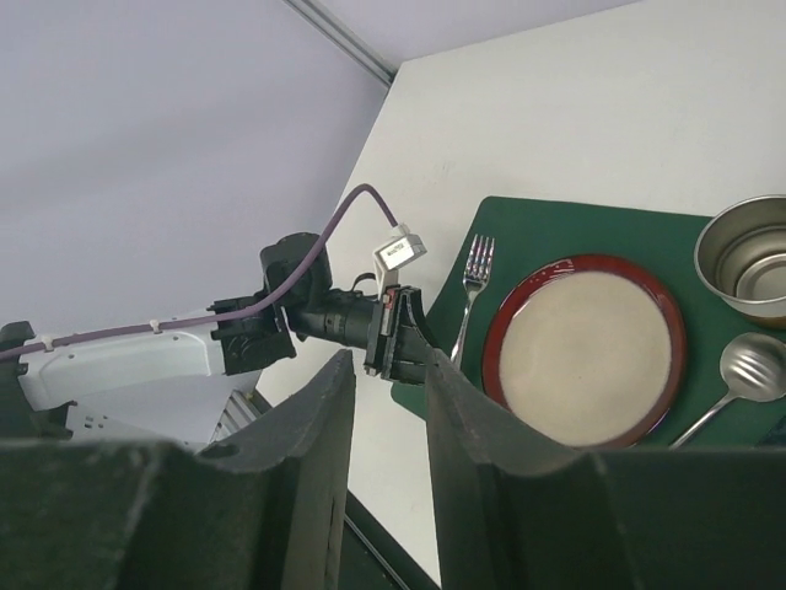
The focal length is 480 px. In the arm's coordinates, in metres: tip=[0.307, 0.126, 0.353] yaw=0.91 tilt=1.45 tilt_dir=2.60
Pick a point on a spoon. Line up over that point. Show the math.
Spoon: pixel (754, 357)
Spot straight below the gripper: (707, 480)
Gap right in the image ~ 0.059 m
Gap up in the image ~ 0.076 m
Image right, in the arm's axes = (cos(yaw), sin(yaw)) = (cos(0.91), sin(0.91)) = (0.614, 0.790)
Image up, in the arm's axes = (-sin(yaw), cos(yaw)) = (-0.790, 0.614)
Move = gap right * image right + gap up * image up = 0.059 * (0.614, 0.790) + 0.076 * (-0.790, 0.614) = (-0.024, 0.093) m
New position = tip + move = (0.307, 0.126) + (-0.024, 0.093) = (0.283, 0.219) m
Distance to move = sqrt((-0.024)**2 + 0.093**2) = 0.096 m
Already lined up (within 0.02 m)? 0.096 >= 0.02, so no
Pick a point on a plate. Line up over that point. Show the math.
Plate: pixel (585, 344)
Spot straight below the gripper: (707, 480)
Gap right in the image ~ -0.066 m
Gap up in the image ~ 0.131 m
Image right, in the arm's axes = (cos(yaw), sin(yaw)) = (cos(0.91), sin(0.91)) = (0.614, 0.790)
Image up, in the arm's axes = (-sin(yaw), cos(yaw)) = (-0.790, 0.614)
Move = gap right * image right + gap up * image up = -0.066 * (0.614, 0.790) + 0.131 * (-0.790, 0.614) = (-0.144, 0.028) m
New position = tip + move = (0.307, 0.126) + (-0.144, 0.028) = (0.163, 0.154) m
Distance to move = sqrt((-0.144)**2 + 0.028**2) = 0.147 m
Already lined up (within 0.02 m)? 0.147 >= 0.02, so no
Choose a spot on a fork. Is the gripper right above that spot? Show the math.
Fork: pixel (482, 251)
Spot straight below the gripper: (707, 480)
Gap right in the image ~ -0.137 m
Gap up in the image ~ 0.249 m
Image right, in the arm's axes = (cos(yaw), sin(yaw)) = (cos(0.91), sin(0.91)) = (0.614, 0.790)
Image up, in the arm's axes = (-sin(yaw), cos(yaw)) = (-0.790, 0.614)
Move = gap right * image right + gap up * image up = -0.137 * (0.614, 0.790) + 0.249 * (-0.790, 0.614) = (-0.281, 0.045) m
New position = tip + move = (0.307, 0.126) + (-0.281, 0.045) = (0.026, 0.171) m
Distance to move = sqrt((-0.281)**2 + 0.045**2) = 0.285 m
Lined up (within 0.02 m)? 0.285 >= 0.02, so no
